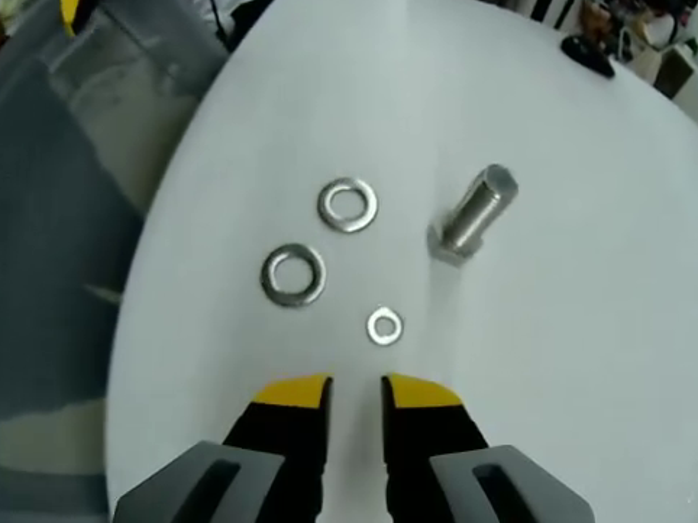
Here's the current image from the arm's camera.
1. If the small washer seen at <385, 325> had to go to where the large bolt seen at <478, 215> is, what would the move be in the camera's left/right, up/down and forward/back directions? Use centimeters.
right 3.9, up 5.5, back 2.6
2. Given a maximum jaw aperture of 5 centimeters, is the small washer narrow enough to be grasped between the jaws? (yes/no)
yes
